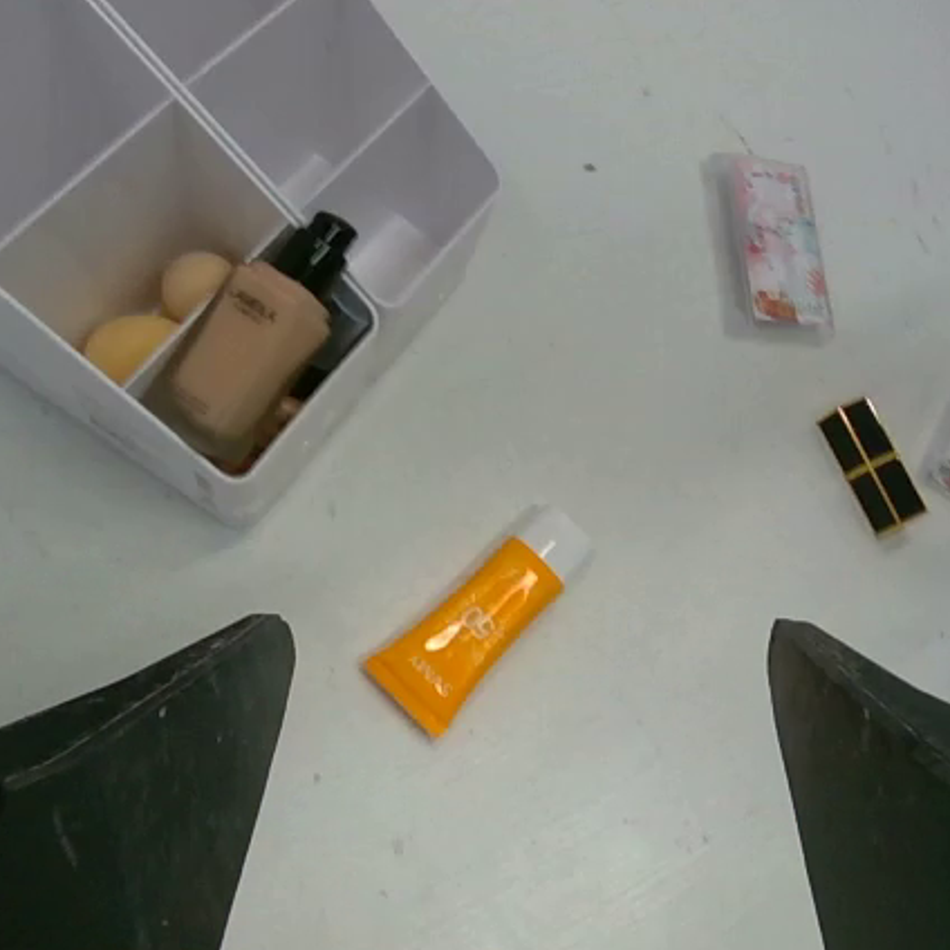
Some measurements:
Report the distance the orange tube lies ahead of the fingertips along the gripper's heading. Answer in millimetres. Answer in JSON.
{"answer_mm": 126}
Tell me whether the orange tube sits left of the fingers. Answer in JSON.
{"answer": true}
